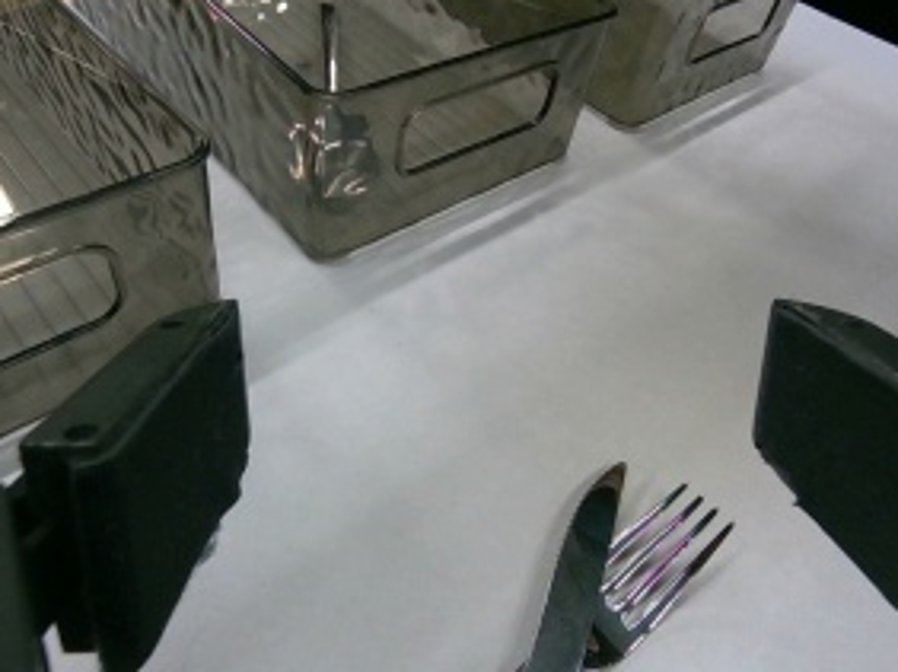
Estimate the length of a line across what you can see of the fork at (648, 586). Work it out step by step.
Physical span ≈ 2.3 cm
Edge pixels: (609, 556), (674, 606)
Span in pixels = sqrt((674 - 609)^2 + (606 - 556)^2) = 82 px
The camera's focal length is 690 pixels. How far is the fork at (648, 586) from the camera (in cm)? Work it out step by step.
Depth = focal length * physical span / span in pixels = 690 * 2.3 / 82 = 19.4 cm
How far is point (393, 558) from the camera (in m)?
0.198
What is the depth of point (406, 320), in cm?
26.0
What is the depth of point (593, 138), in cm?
36.3
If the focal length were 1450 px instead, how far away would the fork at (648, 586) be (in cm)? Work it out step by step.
Depth = focal length * physical span / span in pixels = 1450 * 2.3 / 82 = 40.7 cm
